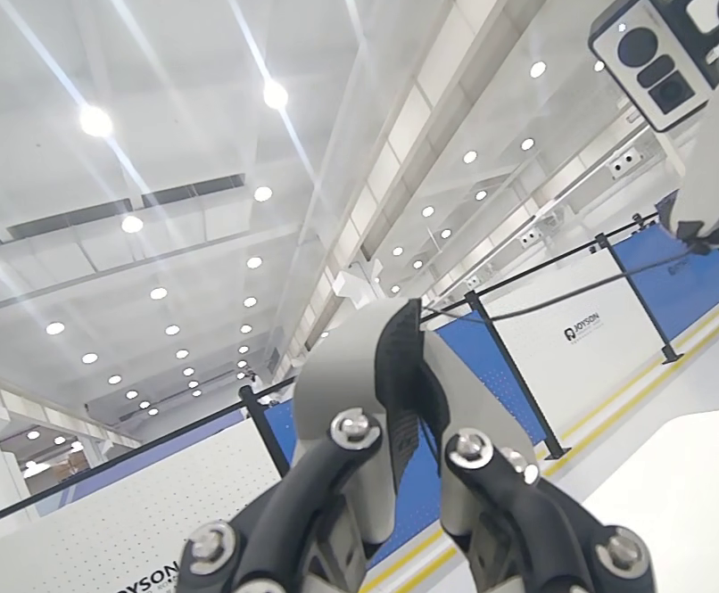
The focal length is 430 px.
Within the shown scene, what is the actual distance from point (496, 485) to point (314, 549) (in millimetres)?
35

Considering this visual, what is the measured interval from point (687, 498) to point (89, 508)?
199.8cm

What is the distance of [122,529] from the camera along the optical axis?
1.68 m

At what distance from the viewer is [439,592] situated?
1.65m

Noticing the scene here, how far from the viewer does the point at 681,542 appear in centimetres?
37.6

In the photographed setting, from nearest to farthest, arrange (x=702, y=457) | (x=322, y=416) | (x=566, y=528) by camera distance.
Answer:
(x=566, y=528) < (x=322, y=416) < (x=702, y=457)

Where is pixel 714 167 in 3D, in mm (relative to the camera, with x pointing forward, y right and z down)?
(121, 109, -41)

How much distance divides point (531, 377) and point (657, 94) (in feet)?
8.88

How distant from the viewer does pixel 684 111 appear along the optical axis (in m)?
0.21

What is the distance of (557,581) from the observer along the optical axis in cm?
5.7

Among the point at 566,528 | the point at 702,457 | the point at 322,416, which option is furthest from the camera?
the point at 702,457

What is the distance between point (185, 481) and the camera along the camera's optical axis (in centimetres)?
181.0

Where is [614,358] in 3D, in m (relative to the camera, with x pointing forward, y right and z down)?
(2.856, 1.827, 0.441)

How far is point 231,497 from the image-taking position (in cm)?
183.5

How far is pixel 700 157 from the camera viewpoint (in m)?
0.13

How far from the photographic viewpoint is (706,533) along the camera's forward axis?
36.7 centimetres

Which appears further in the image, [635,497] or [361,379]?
[635,497]

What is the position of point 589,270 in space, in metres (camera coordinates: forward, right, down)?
(3.065, 1.724, -0.203)

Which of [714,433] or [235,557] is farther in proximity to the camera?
[714,433]

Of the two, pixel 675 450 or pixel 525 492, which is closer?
pixel 525 492

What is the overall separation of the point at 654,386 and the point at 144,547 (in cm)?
306.5

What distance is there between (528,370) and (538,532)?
9.373ft

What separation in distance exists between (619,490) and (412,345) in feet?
2.01
